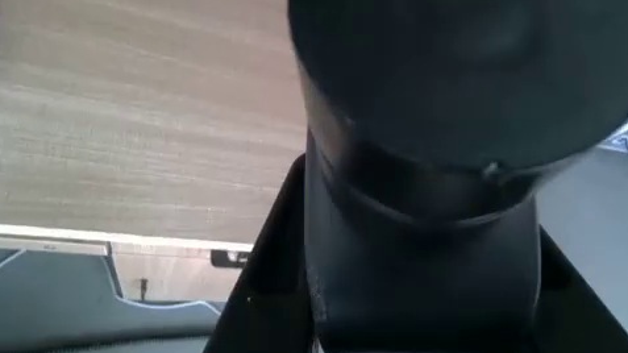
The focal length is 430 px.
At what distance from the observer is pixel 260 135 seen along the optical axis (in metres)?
0.484

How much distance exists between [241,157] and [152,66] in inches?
5.24

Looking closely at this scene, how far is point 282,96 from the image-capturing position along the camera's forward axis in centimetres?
51.5

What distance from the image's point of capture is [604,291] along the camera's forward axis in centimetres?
181.8

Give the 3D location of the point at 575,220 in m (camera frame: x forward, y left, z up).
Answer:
(1.940, -1.256, -0.211)

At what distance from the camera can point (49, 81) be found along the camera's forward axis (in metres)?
0.420

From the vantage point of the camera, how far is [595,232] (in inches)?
77.31

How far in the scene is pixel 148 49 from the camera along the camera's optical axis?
1.549ft

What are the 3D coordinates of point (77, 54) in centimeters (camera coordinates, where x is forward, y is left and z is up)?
(44.0, 23.1, 11.9)

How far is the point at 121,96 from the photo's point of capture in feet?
1.448

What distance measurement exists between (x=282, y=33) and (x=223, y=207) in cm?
24.6

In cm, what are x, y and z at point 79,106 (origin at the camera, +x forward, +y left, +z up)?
(42.2, 21.9, 6.6)

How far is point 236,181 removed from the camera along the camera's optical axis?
1.481ft

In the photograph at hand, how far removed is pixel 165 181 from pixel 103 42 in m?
0.161

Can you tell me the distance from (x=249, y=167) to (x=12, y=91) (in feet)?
0.719

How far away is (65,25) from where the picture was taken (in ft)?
1.468

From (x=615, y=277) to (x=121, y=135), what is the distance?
88.34 inches

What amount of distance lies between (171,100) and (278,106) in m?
0.117
